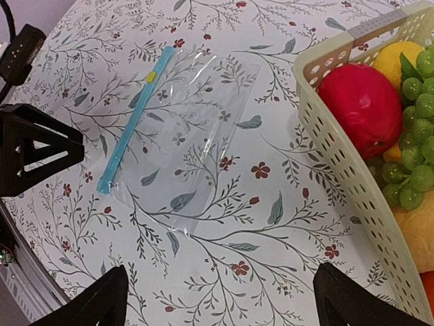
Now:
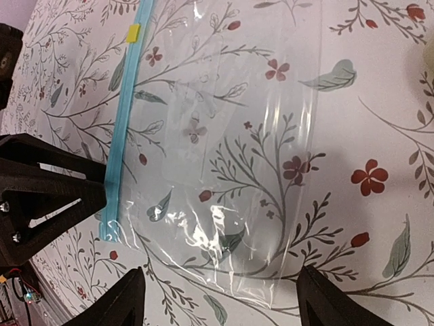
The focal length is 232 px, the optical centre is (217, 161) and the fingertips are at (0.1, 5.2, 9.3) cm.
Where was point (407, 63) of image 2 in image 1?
[290, 119]
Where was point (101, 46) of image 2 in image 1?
[126, 77]
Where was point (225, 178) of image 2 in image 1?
[190, 164]
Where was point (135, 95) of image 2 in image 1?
[147, 114]
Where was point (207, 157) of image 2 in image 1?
[182, 152]
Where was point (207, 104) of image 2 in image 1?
[187, 127]
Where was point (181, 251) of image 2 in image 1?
[158, 203]
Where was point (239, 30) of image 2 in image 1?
[211, 93]
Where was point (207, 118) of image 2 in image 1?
[186, 133]
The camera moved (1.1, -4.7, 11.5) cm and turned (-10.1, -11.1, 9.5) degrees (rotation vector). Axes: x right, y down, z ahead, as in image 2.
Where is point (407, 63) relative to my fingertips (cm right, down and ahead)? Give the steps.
Match in image 1: (290, 119)
Lens distortion: too large to triangulate
Estimated depth ≈ 7.8 cm
Right of the camera ≈ 9.1 cm
Down from the camera ≈ -4.7 cm
From the fingertips = (right, down, depth) − fingertips = (9.1, -4.7, 7.8) − (0.1, 5.2, 9.3) = (9.0, -9.9, -1.5) cm
Between the fingers? no
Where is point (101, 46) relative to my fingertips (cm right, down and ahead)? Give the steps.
Match in image 1: (126, 77)
Lens distortion: too large to triangulate
Estimated depth ≈ 16.7 cm
Right of the camera ≈ -10.2 cm
Down from the camera ≈ -10.0 cm
From the fingertips = (right, down, depth) − fingertips = (-10.2, -10.0, 16.7) − (0.1, 5.2, 9.3) = (-10.3, -15.2, 7.4) cm
Between the fingers? no
